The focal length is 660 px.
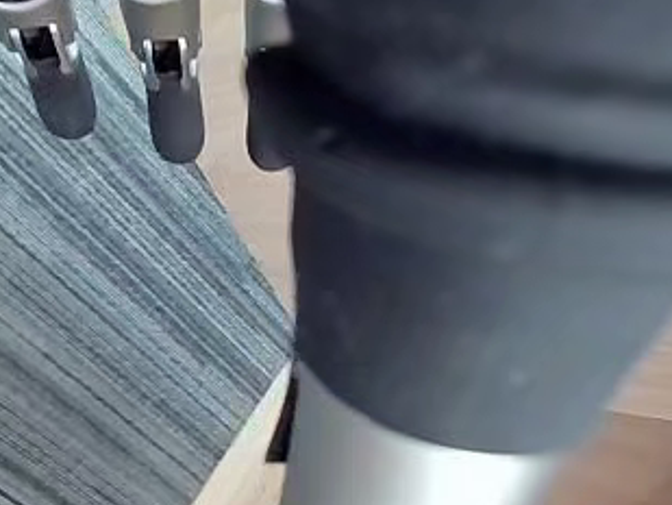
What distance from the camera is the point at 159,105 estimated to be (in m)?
0.173

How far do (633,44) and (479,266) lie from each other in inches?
0.68

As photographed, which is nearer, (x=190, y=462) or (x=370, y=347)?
(x=370, y=347)

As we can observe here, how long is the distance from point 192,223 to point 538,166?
26.74 inches

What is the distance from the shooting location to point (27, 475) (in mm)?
585

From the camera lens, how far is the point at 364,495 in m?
0.062

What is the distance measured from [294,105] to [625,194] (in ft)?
0.082

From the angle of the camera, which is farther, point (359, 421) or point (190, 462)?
point (190, 462)

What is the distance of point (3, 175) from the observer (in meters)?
0.577

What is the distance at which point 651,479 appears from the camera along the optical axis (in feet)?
1.818

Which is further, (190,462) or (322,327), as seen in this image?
(190,462)

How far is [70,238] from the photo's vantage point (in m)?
0.617

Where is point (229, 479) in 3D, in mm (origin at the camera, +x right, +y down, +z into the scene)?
(-113, 242, 688)

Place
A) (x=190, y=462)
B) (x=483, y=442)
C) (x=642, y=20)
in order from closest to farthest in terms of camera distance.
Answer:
1. (x=642, y=20)
2. (x=483, y=442)
3. (x=190, y=462)

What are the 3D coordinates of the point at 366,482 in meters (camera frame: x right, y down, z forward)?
(0.003, 0.021, 0.061)

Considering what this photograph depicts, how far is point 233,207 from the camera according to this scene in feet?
2.165

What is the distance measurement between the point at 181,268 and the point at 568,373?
666 mm

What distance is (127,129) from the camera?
0.657 metres

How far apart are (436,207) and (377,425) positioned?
21 mm

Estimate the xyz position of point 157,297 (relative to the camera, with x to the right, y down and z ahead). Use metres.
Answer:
(-0.187, 0.047, 0.676)

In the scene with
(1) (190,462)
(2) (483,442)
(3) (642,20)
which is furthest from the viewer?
(1) (190,462)

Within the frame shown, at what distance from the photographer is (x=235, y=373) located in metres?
0.740
